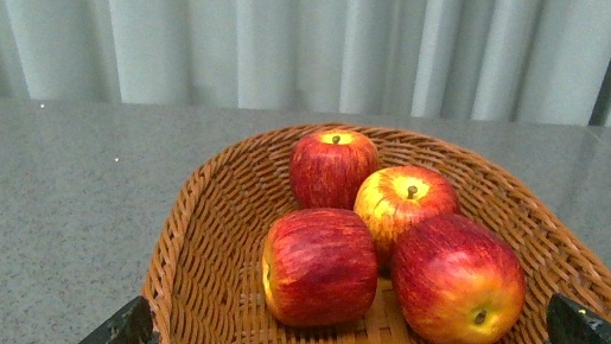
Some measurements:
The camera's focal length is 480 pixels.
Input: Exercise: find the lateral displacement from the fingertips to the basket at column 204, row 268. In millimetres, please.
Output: Estimate: 65 millimetres to the left.
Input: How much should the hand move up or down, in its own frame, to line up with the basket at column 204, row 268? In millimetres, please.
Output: It's 109 millimetres down in the gripper's frame.
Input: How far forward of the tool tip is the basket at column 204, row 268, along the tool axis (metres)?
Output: The basket at column 204, row 268 is 0.152 metres ahead.
